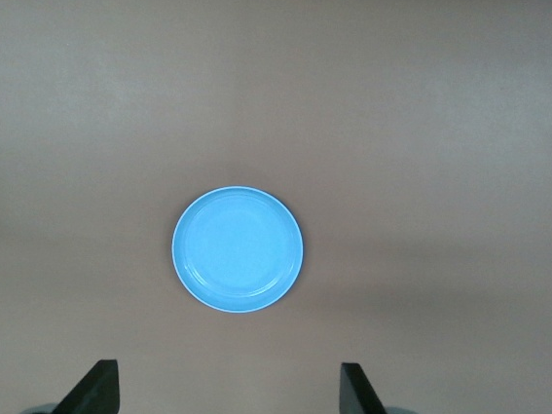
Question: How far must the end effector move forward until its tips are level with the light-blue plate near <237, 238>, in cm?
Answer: 42.5 centimetres.

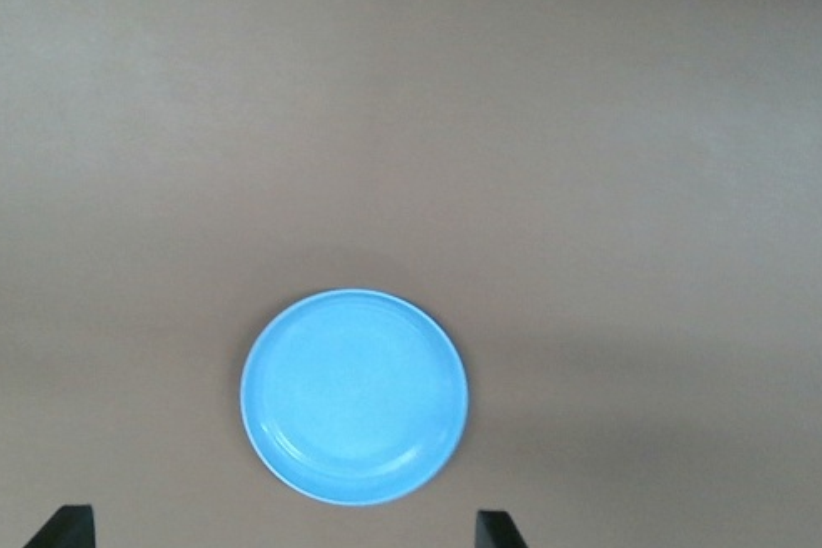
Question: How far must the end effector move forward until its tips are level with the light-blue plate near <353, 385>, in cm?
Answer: 41.4 centimetres.

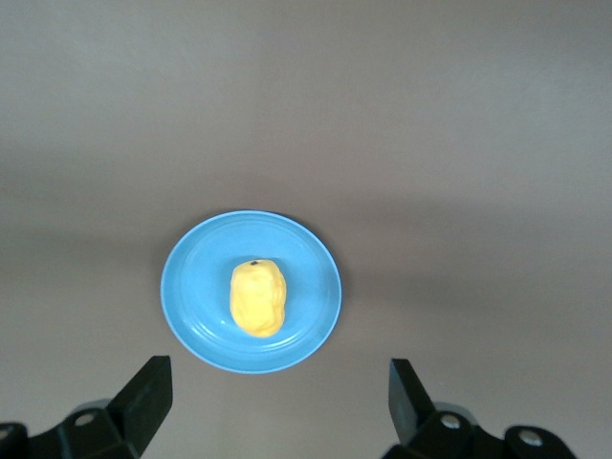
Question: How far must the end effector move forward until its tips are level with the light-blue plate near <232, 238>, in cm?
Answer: 24.9 centimetres.

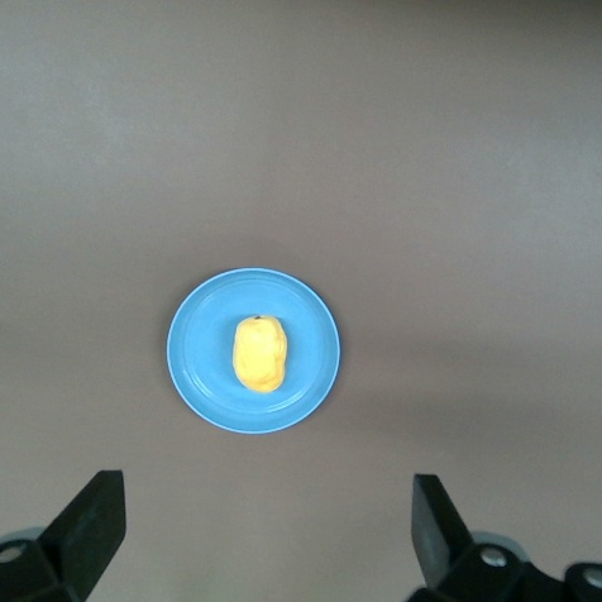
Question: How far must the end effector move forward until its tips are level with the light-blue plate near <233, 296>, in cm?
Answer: 41.1 centimetres.

